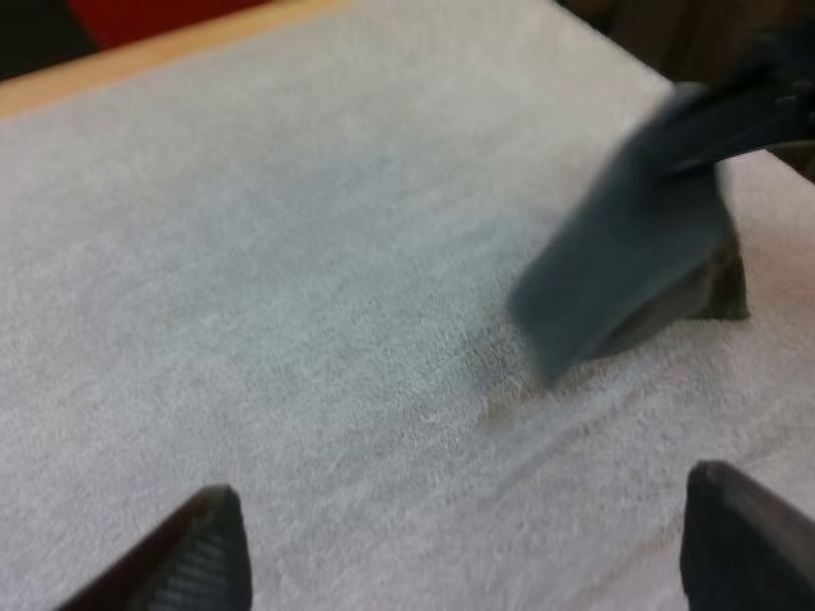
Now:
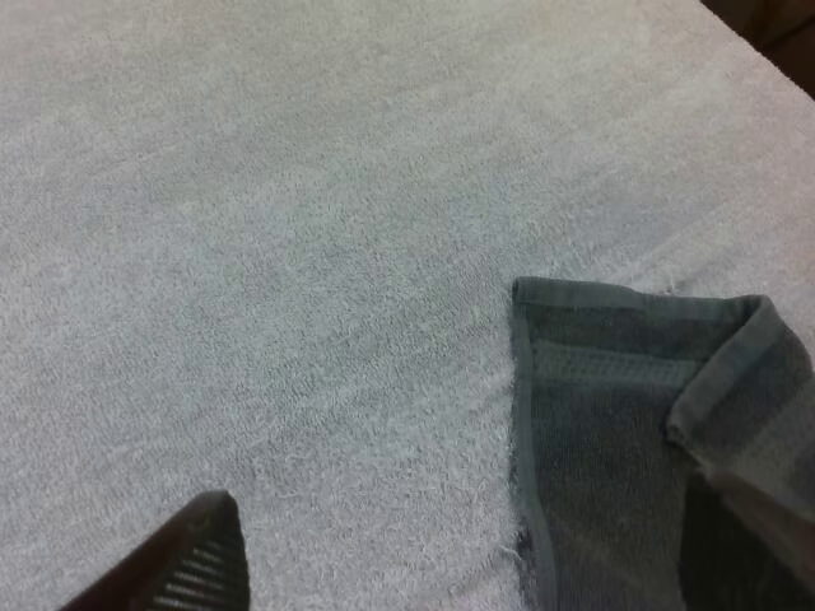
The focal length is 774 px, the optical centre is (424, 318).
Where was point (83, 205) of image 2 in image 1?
[112, 325]
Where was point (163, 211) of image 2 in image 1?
[186, 326]
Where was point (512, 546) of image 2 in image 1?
out of view
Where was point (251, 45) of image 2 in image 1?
[263, 164]
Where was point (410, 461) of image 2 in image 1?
[429, 553]
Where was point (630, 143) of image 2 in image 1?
hidden
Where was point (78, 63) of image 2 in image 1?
[105, 193]
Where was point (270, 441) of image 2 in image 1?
[293, 541]
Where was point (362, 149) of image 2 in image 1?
[369, 253]
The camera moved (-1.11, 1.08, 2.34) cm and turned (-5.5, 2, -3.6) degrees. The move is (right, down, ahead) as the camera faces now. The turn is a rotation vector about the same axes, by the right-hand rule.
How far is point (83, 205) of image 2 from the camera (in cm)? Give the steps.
Same point in image 1: (112, 325)
Lens distortion: small
With the camera's turn undone = (112, 325) rotated by (5.5, -2, 3.6) degrees = (81, 229)
Disparity in y = 229 - 205 = 24 px
Pixels from centre = 229 - 318 = -89 px
Depth = (focal length × move down - pixels from centre × move ahead) / disparity = (774 × 1.08 - (-89) × 2.34) / 24 = (835.92 - (-208.26)) / 24 = 1044.18 / 24 = 43.5 cm
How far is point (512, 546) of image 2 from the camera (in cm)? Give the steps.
Same point in image 1: out of view, so can't triangulate
Estimated depth ≈ 39.4 cm
